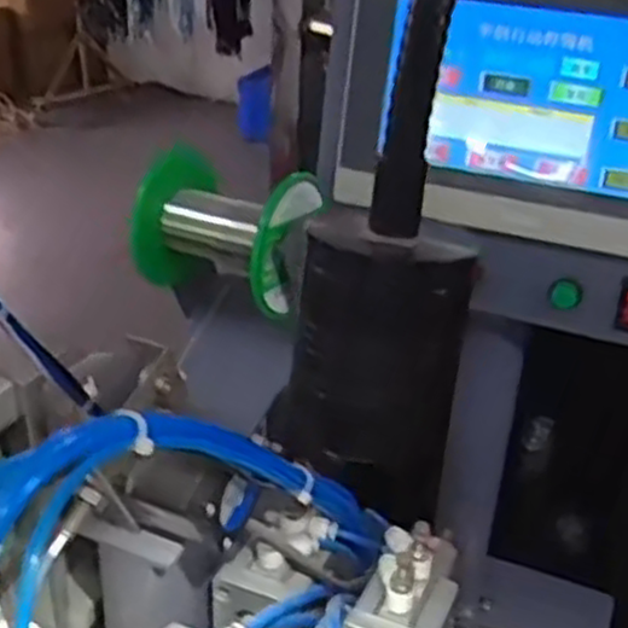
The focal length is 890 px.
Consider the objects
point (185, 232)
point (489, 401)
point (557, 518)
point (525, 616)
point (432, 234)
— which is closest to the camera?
point (185, 232)

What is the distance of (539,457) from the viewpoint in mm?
703

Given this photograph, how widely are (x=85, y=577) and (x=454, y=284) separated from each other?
256 millimetres

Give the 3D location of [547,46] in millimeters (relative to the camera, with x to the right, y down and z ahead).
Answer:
(116, -132, 441)

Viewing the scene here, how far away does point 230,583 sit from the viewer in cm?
45.2

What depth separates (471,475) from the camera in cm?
59.6

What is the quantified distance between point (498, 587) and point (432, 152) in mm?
348

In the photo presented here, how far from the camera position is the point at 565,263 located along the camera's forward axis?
0.473 meters

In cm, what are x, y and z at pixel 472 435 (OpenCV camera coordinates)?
(10.6, 8.1, 58.2)

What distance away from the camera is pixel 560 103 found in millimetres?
448

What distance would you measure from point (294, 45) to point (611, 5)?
506mm

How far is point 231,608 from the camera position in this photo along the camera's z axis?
45.7cm

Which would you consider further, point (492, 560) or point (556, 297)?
point (492, 560)

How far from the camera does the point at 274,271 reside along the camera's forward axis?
0.409 m

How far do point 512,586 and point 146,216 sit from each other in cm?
40.7

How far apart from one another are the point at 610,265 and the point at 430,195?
10.3 cm

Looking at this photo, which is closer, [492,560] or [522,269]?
[522,269]

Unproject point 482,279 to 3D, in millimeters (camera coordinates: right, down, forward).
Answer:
(95, -19, 498)

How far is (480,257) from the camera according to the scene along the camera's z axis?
0.491 meters

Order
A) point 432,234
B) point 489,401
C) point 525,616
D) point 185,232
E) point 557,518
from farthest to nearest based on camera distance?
point 557,518, point 525,616, point 489,401, point 432,234, point 185,232

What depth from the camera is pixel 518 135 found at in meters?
0.461

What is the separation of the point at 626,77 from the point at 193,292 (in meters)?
0.243

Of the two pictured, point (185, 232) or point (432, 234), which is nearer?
point (185, 232)
